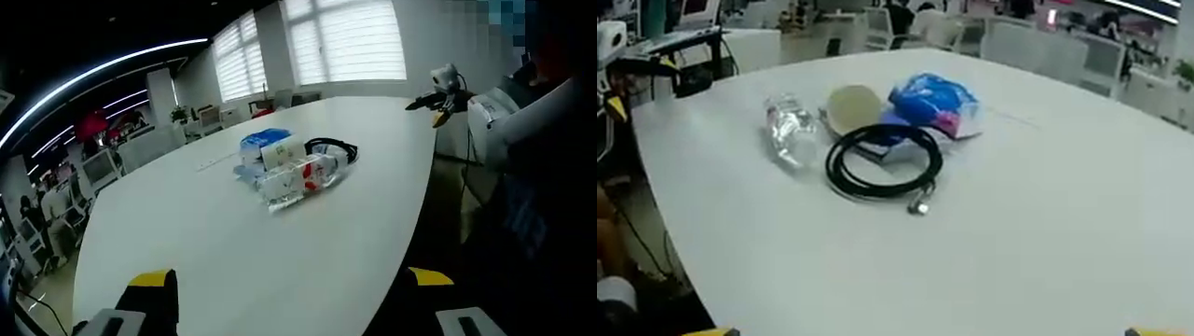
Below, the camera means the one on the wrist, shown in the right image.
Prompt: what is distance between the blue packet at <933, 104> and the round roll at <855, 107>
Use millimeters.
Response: 119 millimetres

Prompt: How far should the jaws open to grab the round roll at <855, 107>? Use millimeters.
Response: 70 millimetres

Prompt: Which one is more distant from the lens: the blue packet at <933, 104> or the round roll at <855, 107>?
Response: the blue packet

